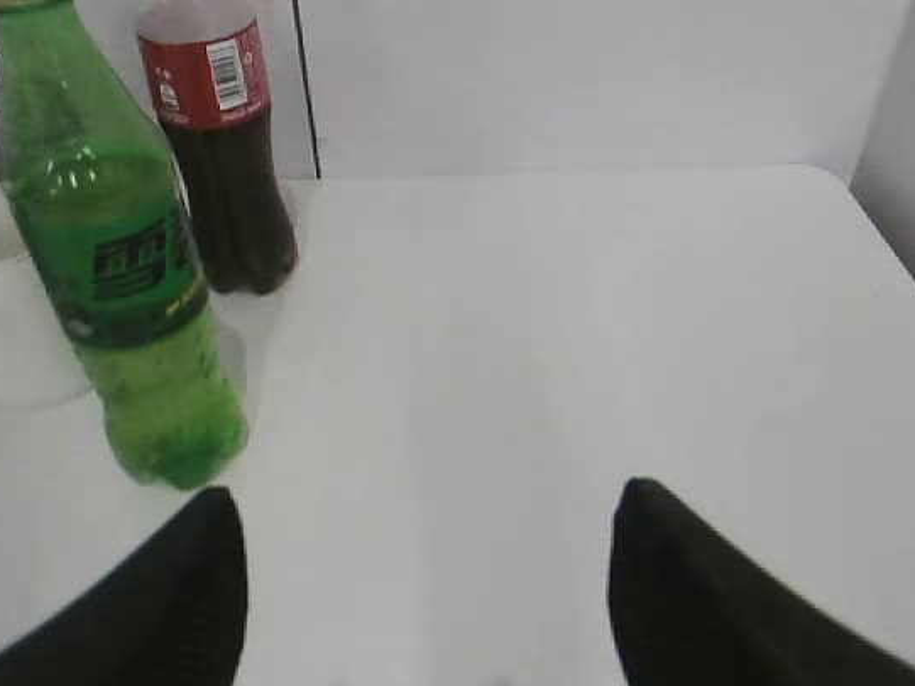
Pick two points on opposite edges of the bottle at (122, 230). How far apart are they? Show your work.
Physical span ≈ 5.5 cm
Edge pixels: (36, 263), (181, 208)
Apparent span = √((181 − 36)² + (263 − 208)²) = 155 px
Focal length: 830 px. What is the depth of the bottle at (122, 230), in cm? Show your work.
Distance from the camera = focal length × physical span ÷ apparent span = 830 × 5.5 ÷ 155 = 29.5 cm
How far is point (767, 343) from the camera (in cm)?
45.1
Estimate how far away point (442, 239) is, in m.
0.533
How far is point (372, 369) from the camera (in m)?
0.444
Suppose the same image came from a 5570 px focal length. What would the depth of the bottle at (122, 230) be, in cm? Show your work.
Distance from the camera = focal length × physical span ÷ apparent span = 5570 × 5.5 ÷ 155 = 197.6 cm
